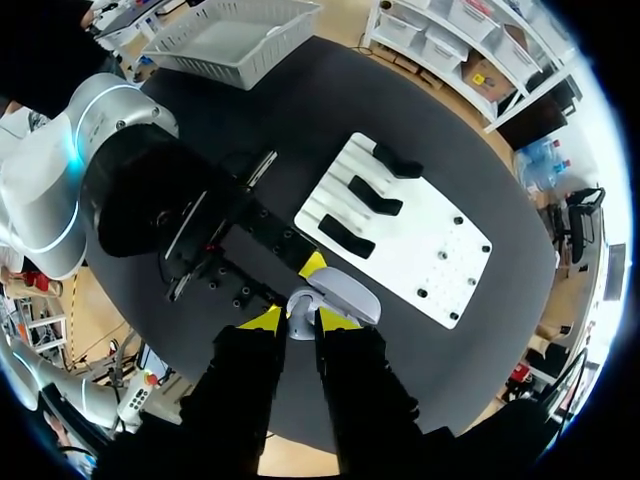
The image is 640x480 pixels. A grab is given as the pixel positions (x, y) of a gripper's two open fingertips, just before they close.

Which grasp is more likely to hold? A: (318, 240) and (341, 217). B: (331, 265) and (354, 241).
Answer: A

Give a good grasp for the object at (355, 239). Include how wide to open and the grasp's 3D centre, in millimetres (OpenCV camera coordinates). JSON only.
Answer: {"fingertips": [[333, 252], [352, 222]], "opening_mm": 43, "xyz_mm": [42, 5, 251]}

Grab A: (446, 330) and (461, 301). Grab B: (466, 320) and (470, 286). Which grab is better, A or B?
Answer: A

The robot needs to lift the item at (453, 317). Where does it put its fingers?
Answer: [[448, 325], [458, 306]]

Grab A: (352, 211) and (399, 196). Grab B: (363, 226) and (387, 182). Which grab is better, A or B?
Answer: B

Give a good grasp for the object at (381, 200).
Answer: [[361, 213], [378, 186]]

